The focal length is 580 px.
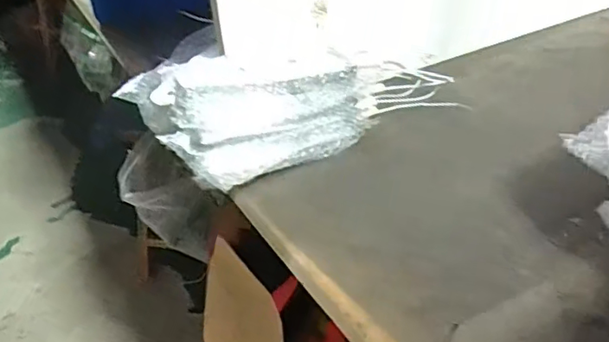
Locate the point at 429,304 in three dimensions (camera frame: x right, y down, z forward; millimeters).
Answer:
(77, 82, 354)

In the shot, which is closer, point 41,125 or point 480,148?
point 480,148

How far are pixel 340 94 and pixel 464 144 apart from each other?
11.3 centimetres

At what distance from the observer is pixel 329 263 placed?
0.389m

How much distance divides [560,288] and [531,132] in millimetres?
176

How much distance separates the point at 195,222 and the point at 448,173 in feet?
1.187

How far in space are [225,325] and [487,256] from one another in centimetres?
38.0

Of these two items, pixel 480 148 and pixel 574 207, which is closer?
pixel 574 207

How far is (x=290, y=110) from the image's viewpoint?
444 millimetres

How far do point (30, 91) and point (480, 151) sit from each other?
8.313ft

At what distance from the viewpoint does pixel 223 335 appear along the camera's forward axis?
0.681 metres

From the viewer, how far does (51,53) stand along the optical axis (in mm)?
2576

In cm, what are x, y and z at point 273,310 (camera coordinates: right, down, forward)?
(-3.1, 14.2, 58.8)

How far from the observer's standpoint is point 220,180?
0.426 m

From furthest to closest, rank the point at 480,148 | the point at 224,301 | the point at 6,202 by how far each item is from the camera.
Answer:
the point at 6,202 → the point at 224,301 → the point at 480,148

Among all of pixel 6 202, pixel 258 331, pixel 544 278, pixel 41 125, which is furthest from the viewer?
pixel 41 125

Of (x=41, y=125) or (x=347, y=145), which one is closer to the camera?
(x=347, y=145)

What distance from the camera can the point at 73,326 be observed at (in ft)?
4.212

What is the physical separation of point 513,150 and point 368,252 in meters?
0.167

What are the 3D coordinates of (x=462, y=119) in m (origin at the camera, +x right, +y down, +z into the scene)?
(0.140, -0.046, 0.512)

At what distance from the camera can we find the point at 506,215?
16.38 inches

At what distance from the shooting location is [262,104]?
0.439m

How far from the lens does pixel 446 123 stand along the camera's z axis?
50.9 cm
